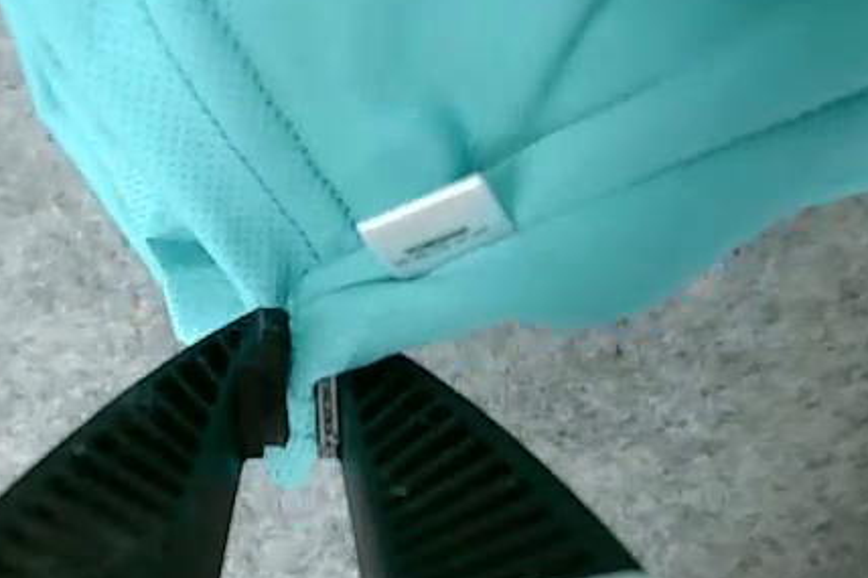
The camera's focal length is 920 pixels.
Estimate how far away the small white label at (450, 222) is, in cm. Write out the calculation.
Physical size ≈ 1.8 cm
Endpoints: (375, 255), (497, 203)
Size in pixels = √((497 - 375)² + (255 - 203)²) = 133 px
Depth = focal length × physical size / size in pixels = 920 × 1.8 / 133 = 12.5 cm
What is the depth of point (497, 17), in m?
0.117
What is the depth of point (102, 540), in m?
0.087
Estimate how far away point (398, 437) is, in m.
0.105
